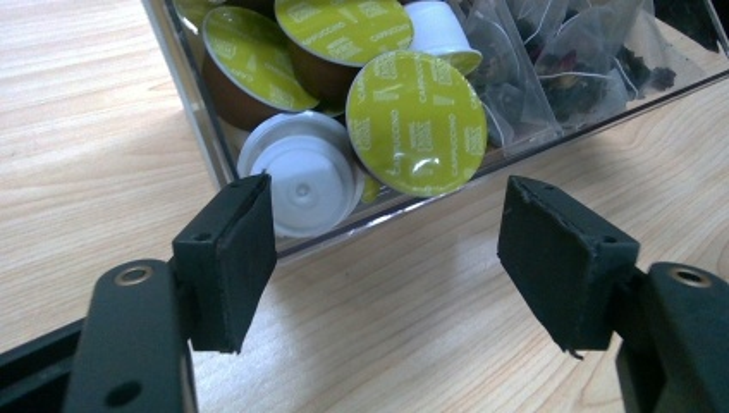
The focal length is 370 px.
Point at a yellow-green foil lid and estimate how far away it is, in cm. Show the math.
Location: (416, 116)
Edge pixels: (416, 52), (416, 195)
Apparent span = 195 - 52 = 143 px
Real span ≈ 5.2 cm
Depth = focal length · real span / apparent span = 370 · 5.2 / 143 = 13.5 cm
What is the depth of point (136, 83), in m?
0.257
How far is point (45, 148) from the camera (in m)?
0.219
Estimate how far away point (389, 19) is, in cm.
14.3
